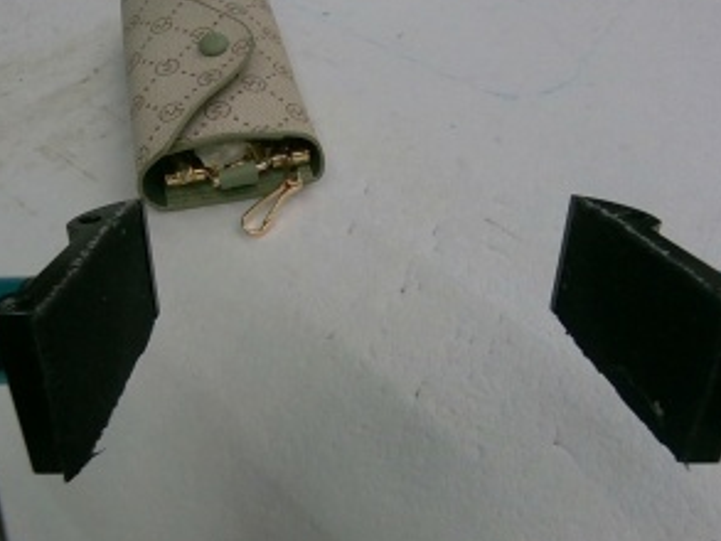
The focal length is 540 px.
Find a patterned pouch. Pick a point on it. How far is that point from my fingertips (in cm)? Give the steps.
Where the fingertips would meet: pixel (353, 298), depth ≈ 11.2 cm
Patterned pouch: pixel (227, 146), depth ≈ 17.0 cm
Forward = object depth - fingertip depth = 17.0 - 11.2 = 5.8 cm
Right of the fingertips ≈ -3.5 cm
Down from the fingertips ≈ -4.4 cm
Distance = √(forward² + right² + down²) = √(5.8² + (-3.5)² + (-4.4)²) = 8.1 cm
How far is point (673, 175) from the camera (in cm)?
20.1
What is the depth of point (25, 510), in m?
0.124
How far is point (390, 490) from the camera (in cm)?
13.1
